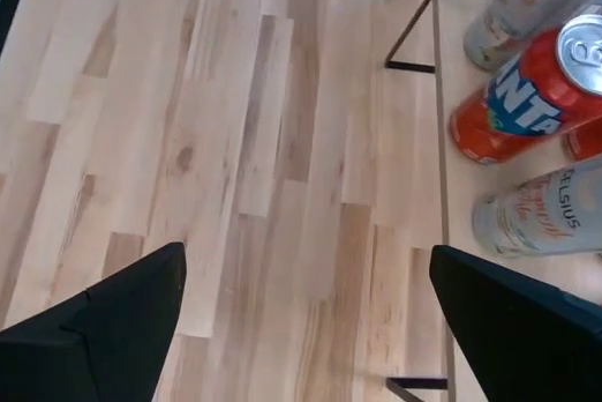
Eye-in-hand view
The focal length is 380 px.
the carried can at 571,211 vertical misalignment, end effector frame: down 3.1 cm
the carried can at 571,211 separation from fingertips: 19.4 cm
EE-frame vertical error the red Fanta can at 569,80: up 4.2 cm
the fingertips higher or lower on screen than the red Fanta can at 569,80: lower
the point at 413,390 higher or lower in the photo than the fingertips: lower
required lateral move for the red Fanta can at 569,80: right
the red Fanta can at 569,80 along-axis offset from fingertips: 13.1 cm
